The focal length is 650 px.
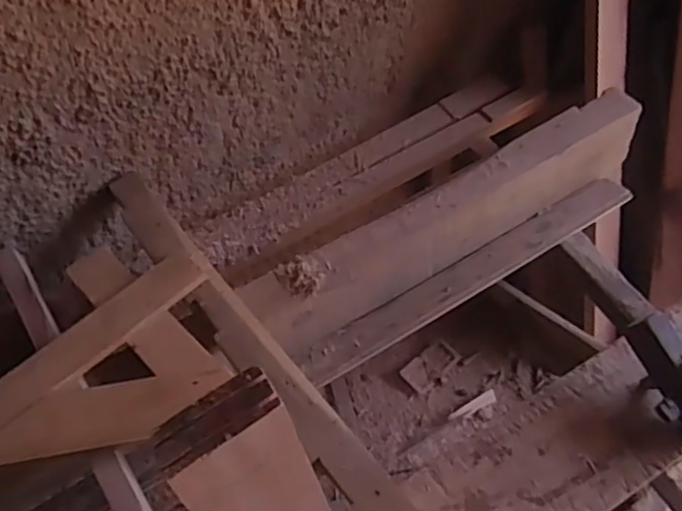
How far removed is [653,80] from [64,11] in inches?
40.57

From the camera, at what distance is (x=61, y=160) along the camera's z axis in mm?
894

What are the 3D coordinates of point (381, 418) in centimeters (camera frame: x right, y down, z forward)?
(9.2, 36.7, 146.7)

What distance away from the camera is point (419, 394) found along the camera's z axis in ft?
4.879

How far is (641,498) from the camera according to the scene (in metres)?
1.056

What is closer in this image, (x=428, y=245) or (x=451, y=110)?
(x=428, y=245)

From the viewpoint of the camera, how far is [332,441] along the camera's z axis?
69.1 cm

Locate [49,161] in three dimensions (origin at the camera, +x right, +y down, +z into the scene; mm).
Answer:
(-394, -127, 884)

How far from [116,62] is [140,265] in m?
0.287

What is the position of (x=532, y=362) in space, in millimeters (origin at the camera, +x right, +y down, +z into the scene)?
(443, 247, 1514)

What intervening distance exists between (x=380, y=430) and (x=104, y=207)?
0.790 meters

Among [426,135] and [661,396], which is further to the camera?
[426,135]

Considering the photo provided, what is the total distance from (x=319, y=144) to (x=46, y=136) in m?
0.466

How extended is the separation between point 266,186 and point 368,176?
191mm

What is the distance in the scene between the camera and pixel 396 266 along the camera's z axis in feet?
3.016

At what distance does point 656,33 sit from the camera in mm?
1185

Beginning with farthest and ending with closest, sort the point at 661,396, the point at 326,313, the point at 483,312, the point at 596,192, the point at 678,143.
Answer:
the point at 483,312 > the point at 678,143 > the point at 596,192 > the point at 326,313 > the point at 661,396

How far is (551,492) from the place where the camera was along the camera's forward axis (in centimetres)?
68.6

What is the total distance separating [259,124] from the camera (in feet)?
3.432

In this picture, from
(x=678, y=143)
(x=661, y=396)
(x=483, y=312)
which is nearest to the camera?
(x=661, y=396)

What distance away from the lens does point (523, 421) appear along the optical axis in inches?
28.95

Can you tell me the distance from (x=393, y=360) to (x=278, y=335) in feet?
2.334

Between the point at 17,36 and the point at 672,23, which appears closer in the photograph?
the point at 17,36
